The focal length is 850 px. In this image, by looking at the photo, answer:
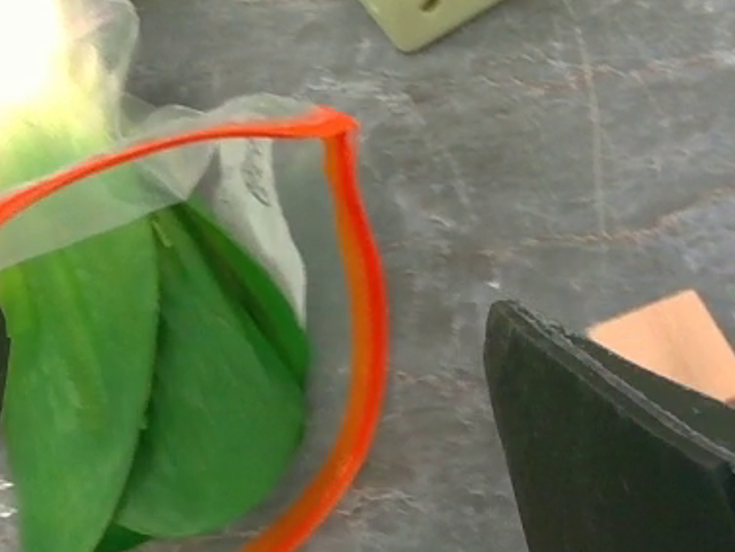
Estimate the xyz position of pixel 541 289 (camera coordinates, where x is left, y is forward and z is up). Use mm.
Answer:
(-54, 277, -4)

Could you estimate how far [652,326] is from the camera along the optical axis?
235mm

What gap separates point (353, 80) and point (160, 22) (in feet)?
0.33

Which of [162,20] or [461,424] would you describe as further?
[162,20]

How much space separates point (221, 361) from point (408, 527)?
74 mm

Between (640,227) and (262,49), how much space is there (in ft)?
0.54

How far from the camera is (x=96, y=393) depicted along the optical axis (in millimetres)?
233

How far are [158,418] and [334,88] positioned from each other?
0.15 m

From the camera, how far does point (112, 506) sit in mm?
235

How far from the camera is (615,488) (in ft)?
0.34

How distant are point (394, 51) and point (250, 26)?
6.6 cm

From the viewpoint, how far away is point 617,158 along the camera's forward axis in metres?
0.29

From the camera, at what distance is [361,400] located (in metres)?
0.27

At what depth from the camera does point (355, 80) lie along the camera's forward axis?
12.78 inches

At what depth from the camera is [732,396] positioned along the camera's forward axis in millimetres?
225

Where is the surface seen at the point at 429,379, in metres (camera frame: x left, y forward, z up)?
(-0.019, 0.274, -0.032)

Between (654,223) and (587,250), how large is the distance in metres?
0.02

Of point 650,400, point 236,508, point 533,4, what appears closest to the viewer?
point 650,400

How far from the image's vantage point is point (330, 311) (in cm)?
29.0

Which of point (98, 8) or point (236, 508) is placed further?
point (98, 8)

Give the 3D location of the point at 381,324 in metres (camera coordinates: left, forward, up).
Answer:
(-0.003, 0.279, -0.015)

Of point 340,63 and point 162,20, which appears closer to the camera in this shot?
point 340,63

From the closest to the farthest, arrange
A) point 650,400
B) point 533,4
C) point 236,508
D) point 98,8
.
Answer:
point 650,400 < point 236,508 < point 98,8 < point 533,4
